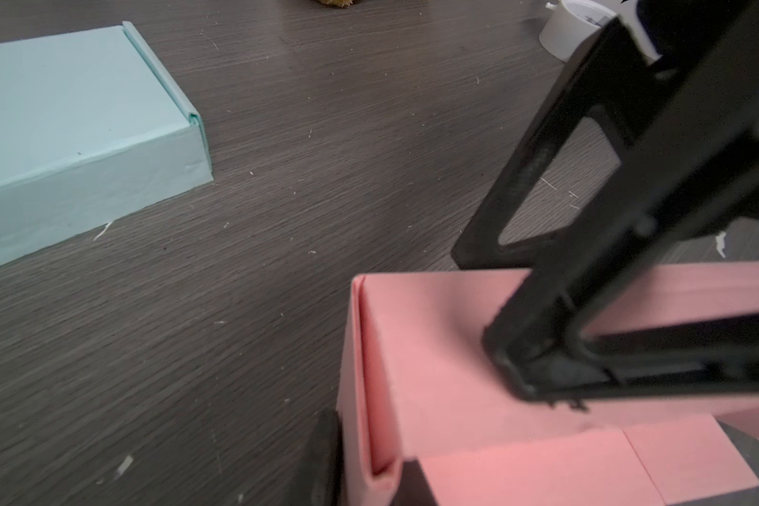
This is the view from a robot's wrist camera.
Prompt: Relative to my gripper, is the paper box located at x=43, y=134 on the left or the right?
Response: Left.

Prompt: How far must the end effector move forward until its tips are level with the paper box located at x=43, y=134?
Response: 0.098 m.

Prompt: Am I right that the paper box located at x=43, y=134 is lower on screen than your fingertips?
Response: No.

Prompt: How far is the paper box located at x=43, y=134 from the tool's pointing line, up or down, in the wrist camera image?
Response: 0.064 m up.

